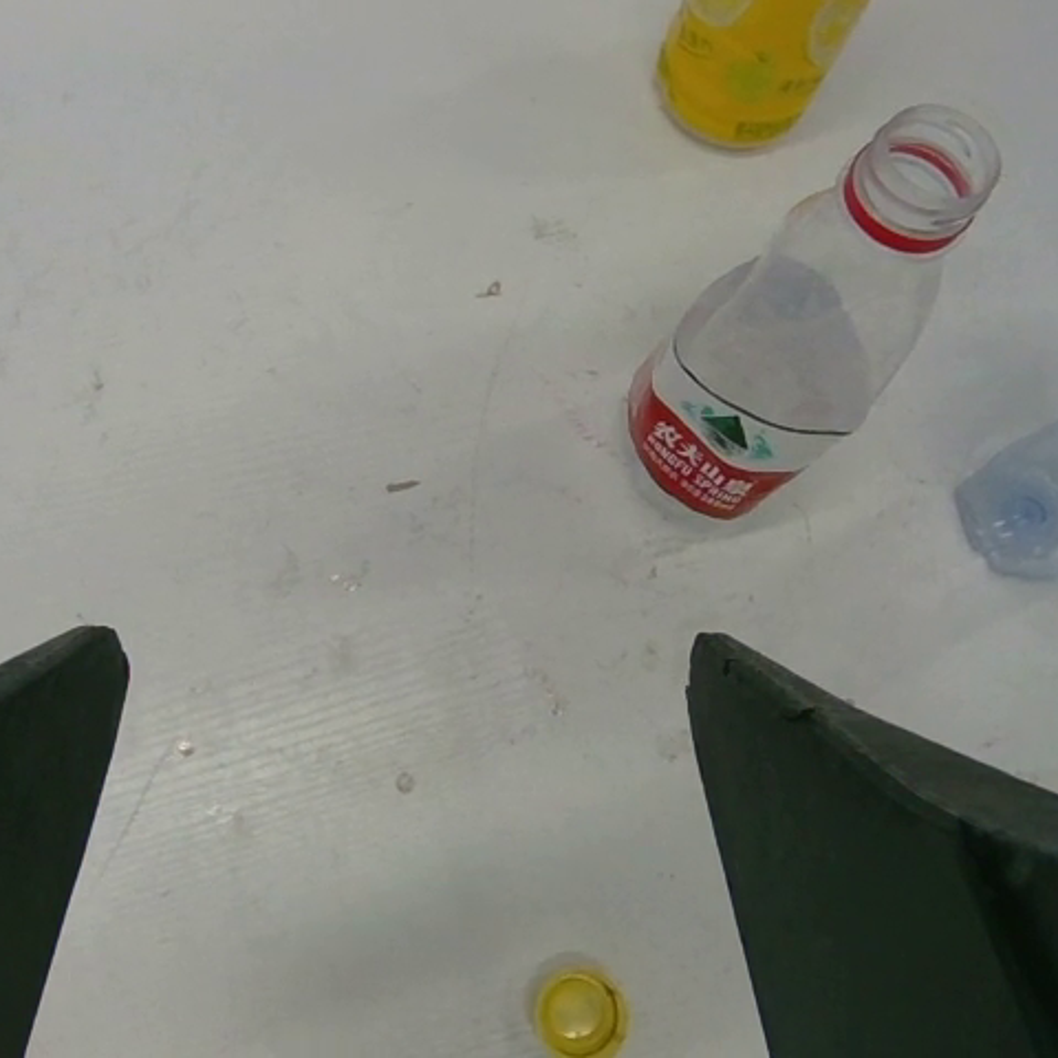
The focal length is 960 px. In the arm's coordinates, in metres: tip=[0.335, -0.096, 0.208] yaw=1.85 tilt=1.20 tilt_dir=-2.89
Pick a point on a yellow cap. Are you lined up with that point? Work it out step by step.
Yellow cap: at (580, 1015)
Where the gripper would land, going straight down: (382, 762)
Offset right in the picture: about 0.066 m
Offset up in the picture: about -0.080 m
Picture right, in the arm's axes = (cos(yaw), sin(yaw)) = (cos(1.85), sin(1.85)) = (-0.276, 0.961)
Picture up, in the arm's axes = (-sin(yaw), cos(yaw)) = (-0.961, -0.276)
Move = offset right * picture right + offset up * picture up = 0.066 * (-0.276, 0.961) + (-0.080) * (-0.961, -0.276) = (0.059, 0.086) m
Goal = tip + move = (0.335, -0.096) + (0.059, 0.086) = (0.394, -0.010) m
Distance to move = sqrt(0.059^2 + 0.086^2) = 0.104 m
Lined up (within 0.02 m)? 0.104 >= 0.02, so no
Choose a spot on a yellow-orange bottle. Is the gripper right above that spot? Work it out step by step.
Yellow-orange bottle: at (748, 54)
Where the gripper would land, going straight down: (382, 762)
Offset right in the picture: about 0.135 m
Offset up in the picture: about 0.266 m
Picture right, in the arm's axes = (cos(yaw), sin(yaw)) = (cos(1.85), sin(1.85)) = (-0.276, 0.961)
Picture up, in the arm's axes = (-sin(yaw), cos(yaw)) = (-0.961, -0.276)
Move = offset right * picture right + offset up * picture up = 0.135 * (-0.276, 0.961) + 0.266 * (-0.961, -0.276) = (-0.293, 0.056) m
Goal = tip + move = (0.335, -0.096) + (-0.293, 0.056) = (0.042, -0.040) m
Distance to move = sqrt((-0.293)^2 + 0.056^2) = 0.298 m
Lined up (within 0.02 m)? 0.298 >= 0.02, so no
